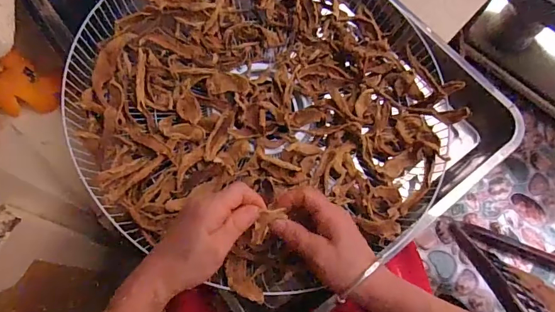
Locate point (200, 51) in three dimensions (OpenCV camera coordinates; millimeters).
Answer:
(-98, -132, 507)

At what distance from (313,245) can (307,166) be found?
0.446ft

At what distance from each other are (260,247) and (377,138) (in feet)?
0.653

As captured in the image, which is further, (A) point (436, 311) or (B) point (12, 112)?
(B) point (12, 112)

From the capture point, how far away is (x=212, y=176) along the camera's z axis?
44.9 cm

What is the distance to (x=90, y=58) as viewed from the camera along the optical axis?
1.455 ft

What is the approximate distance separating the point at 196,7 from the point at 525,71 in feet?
3.227

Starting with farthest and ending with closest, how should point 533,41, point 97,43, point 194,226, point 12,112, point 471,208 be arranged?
point 533,41 → point 471,208 → point 12,112 → point 97,43 → point 194,226

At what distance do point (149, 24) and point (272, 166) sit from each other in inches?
9.11

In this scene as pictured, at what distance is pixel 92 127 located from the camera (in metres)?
0.419

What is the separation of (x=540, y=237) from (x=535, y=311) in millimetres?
450

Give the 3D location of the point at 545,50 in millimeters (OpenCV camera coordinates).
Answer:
(672, -266, 1037)

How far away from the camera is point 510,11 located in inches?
38.82

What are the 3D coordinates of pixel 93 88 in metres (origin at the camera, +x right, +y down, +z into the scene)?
(-0.200, -0.073, 0.432)

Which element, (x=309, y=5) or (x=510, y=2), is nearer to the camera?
(x=309, y=5)

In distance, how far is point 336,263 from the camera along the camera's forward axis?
34.7 centimetres

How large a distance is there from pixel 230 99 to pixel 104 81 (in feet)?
0.465

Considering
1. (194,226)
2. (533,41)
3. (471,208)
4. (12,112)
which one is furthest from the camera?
(533,41)

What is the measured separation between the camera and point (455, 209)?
3.078 feet

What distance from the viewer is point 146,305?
0.309m

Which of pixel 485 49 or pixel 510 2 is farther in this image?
pixel 485 49

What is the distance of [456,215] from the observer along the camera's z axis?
3.070 feet

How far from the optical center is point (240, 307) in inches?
15.77
